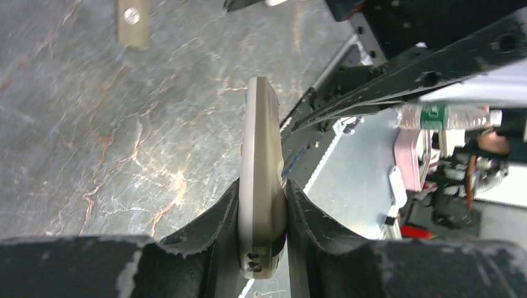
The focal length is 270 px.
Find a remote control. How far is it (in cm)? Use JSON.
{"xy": [260, 124], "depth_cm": 14.9}
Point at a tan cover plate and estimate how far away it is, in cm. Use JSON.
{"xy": [132, 22], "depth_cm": 22.8}
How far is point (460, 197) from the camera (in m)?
3.297
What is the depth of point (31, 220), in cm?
18.9
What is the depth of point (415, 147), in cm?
73.3
